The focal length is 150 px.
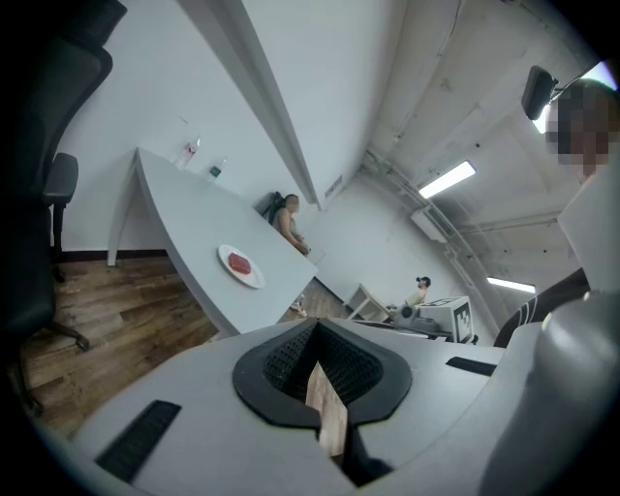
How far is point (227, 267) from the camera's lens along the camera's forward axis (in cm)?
34.6

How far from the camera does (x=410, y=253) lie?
3.438 meters

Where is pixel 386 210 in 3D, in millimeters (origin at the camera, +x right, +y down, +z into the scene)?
(1882, -968, 3515)

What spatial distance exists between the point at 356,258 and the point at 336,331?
12.161ft

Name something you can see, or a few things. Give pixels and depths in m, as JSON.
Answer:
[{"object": "plate", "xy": [255, 277], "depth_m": 0.420}]

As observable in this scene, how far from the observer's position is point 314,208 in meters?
3.320

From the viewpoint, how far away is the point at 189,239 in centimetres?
31.5

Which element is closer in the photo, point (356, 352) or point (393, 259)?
point (356, 352)

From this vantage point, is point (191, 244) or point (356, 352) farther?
point (191, 244)

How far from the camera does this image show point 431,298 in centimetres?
334.4

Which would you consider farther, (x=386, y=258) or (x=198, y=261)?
(x=386, y=258)

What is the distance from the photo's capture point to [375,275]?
356.7 centimetres

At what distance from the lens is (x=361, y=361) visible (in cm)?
6.5

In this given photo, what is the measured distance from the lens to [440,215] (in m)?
2.472

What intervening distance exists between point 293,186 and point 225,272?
1884 mm

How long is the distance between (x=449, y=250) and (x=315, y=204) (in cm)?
343.7

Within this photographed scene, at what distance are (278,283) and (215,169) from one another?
0.934 m

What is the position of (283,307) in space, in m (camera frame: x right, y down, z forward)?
(-0.088, 0.176, 0.410)
